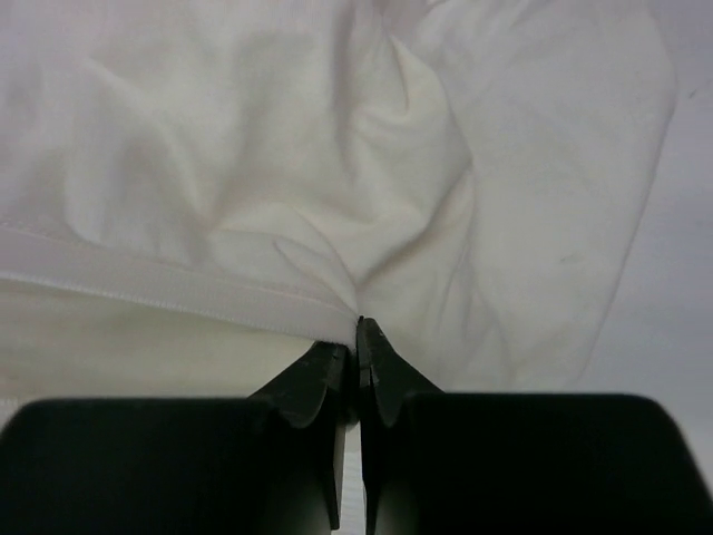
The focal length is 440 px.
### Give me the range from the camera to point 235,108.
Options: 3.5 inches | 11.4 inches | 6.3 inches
6.3 inches

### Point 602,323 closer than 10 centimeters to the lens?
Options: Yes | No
No

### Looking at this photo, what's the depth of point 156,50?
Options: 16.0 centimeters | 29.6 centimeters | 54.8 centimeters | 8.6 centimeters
16.0 centimeters

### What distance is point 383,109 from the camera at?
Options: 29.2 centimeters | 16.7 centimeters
16.7 centimeters

